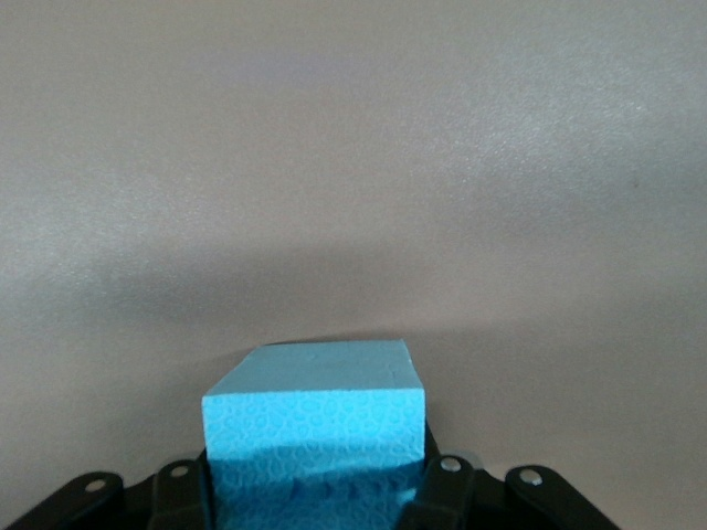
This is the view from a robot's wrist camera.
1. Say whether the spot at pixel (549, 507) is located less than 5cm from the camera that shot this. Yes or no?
No.
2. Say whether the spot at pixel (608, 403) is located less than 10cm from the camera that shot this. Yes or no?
No.
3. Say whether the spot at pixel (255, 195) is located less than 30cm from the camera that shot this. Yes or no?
Yes.
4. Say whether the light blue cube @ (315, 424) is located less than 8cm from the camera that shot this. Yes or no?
No.
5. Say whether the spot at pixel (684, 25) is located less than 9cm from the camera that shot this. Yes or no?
No.
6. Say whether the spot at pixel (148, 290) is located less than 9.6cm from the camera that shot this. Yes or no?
No.
